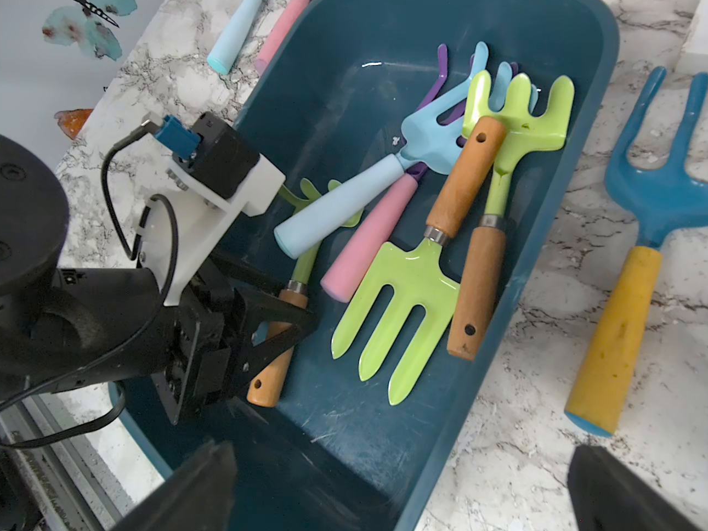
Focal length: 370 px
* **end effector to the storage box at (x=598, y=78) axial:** 15.5 cm
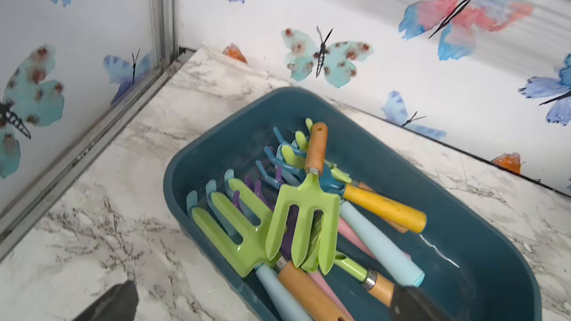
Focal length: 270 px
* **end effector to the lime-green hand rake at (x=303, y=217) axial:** 17.0 cm
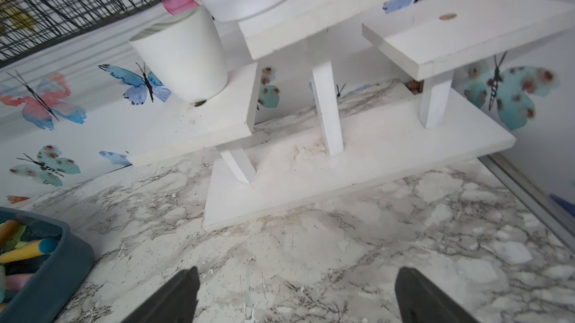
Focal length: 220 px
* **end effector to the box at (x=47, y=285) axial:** 13.2 cm
